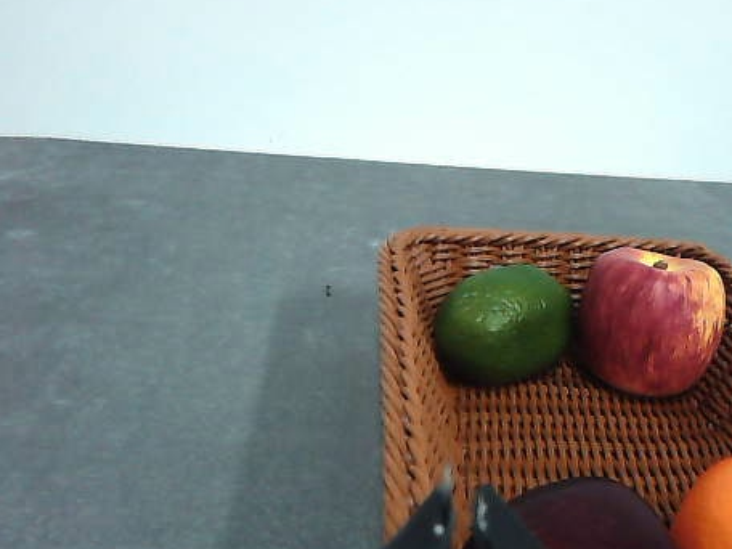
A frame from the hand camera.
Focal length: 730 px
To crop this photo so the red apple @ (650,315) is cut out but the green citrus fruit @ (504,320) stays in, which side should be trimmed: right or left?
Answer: right
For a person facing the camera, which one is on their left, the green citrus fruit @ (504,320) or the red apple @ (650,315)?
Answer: the red apple
